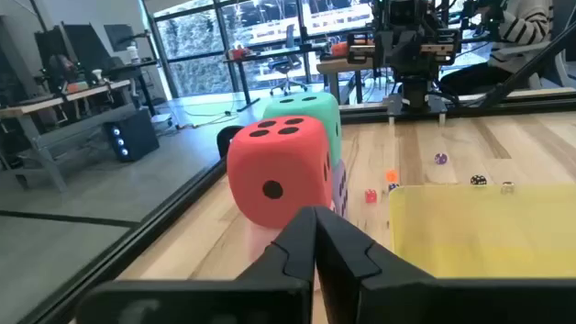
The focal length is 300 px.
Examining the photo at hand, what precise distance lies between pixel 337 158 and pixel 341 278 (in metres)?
0.279

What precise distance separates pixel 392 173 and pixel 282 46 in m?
4.583

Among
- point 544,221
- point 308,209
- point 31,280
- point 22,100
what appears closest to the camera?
point 308,209

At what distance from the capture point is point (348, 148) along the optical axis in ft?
1.986

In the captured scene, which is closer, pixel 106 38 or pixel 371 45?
pixel 371 45

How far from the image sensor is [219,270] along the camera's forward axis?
1.126 ft

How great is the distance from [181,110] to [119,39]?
143.3 cm

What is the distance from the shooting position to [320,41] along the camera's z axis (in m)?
4.405

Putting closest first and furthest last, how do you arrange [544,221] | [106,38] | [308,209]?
[308,209], [544,221], [106,38]

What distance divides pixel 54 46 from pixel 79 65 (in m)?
0.341

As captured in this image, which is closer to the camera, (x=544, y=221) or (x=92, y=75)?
(x=544, y=221)

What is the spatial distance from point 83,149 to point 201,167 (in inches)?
62.92

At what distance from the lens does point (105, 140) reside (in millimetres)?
3691

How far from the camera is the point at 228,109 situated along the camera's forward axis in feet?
16.191

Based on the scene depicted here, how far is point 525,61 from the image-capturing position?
1.853 metres

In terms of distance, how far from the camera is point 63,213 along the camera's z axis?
8.316 feet

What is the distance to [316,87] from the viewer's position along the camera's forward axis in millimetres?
4585

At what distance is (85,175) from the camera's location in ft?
10.804

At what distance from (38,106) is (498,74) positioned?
387.2 centimetres

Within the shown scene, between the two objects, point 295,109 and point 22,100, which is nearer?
point 295,109

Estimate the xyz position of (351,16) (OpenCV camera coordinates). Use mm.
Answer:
(890, -2035, 4143)

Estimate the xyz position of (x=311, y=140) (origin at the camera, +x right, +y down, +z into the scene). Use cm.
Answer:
(1.9, -1.7, 24.1)

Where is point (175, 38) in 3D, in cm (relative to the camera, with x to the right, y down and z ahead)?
(-192.9, -212.4, 509.6)
